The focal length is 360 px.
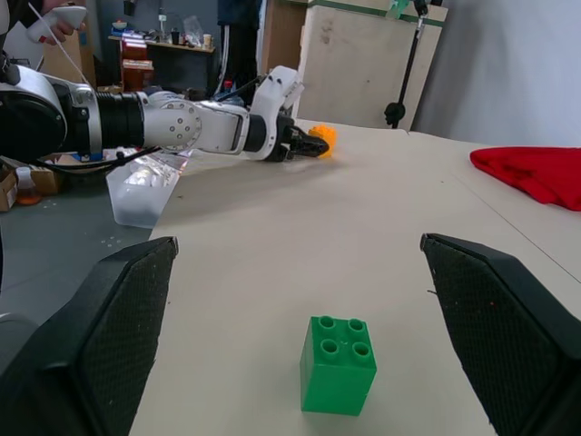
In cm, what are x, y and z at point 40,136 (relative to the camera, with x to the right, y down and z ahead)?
(-20.2, -6.6, 29.4)

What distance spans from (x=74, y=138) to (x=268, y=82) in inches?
9.27

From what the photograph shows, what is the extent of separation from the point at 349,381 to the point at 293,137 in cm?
35.8

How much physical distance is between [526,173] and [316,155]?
0.320m

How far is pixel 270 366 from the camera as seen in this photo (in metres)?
0.208

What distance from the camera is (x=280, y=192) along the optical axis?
0.420 metres

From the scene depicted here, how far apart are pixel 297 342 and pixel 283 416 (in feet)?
0.162

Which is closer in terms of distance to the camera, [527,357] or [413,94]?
[527,357]

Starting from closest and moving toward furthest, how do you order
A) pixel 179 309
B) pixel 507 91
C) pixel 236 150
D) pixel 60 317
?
pixel 60 317, pixel 179 309, pixel 236 150, pixel 507 91

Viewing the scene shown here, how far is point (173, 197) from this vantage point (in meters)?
0.370

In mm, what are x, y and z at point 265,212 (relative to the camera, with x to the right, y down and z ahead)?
(-19, -5, 372)

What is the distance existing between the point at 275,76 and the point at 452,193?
0.284 m

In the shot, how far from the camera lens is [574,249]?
15.08 inches

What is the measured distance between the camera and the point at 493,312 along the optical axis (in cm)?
7.2

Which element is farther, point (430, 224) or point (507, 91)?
point (507, 91)

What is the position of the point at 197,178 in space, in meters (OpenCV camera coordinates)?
(-0.101, -0.045, 0.420)

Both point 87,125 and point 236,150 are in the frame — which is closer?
point 87,125

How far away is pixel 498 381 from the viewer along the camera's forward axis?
0.070 meters

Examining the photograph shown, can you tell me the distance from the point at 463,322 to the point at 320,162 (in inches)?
18.03

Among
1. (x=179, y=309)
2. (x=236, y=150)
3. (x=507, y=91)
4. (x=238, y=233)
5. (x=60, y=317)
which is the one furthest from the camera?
(x=507, y=91)

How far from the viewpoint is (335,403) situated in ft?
0.604

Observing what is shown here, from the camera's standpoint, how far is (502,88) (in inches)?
40.79

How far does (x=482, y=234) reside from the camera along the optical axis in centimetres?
38.6
